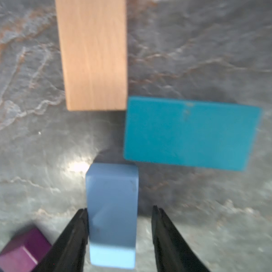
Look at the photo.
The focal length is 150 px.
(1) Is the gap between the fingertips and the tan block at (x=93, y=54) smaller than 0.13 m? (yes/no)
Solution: Yes
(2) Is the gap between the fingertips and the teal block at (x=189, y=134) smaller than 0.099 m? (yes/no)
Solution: Yes
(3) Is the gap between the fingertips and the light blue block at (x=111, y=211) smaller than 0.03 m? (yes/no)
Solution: Yes
